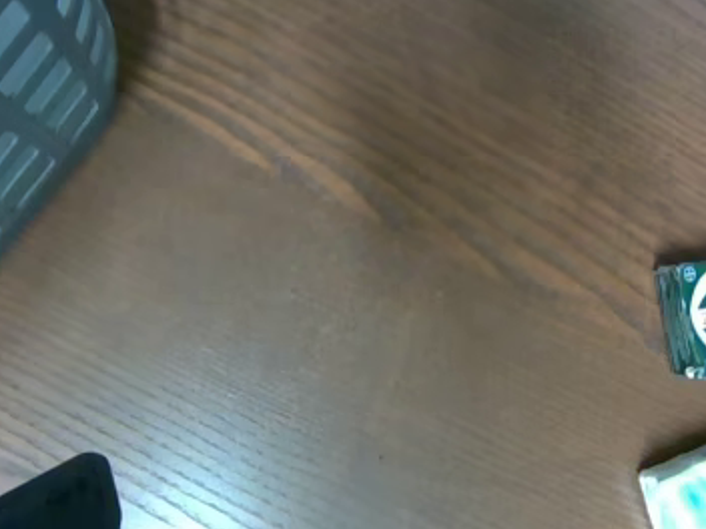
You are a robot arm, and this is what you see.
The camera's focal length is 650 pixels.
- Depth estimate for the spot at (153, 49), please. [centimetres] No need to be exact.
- 35 cm
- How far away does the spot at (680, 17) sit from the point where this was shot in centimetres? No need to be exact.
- 37 cm
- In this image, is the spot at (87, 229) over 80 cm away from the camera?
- no
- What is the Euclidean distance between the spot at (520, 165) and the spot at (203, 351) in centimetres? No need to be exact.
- 19 cm
